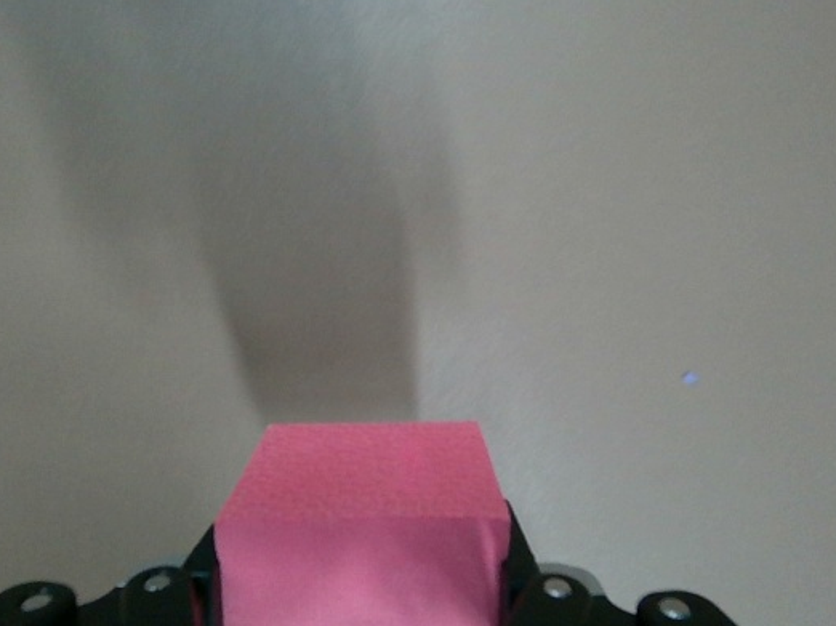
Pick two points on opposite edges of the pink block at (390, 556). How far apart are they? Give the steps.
Real span ≈ 5.8 cm
Opposite edges: (218, 556), (503, 556)
Span in the image = 503 − 218 = 285 px
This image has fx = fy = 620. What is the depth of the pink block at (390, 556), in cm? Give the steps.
Depth = focal length × real span ÷ span in the image = 620 × 5.8 ÷ 285 = 12.6 cm
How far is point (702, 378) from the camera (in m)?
0.259
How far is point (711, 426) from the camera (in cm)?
26.3
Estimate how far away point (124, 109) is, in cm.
23.0
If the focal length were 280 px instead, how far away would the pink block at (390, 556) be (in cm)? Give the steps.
Depth = focal length × real span ÷ span in the image = 280 × 5.8 ÷ 285 = 5.7 cm
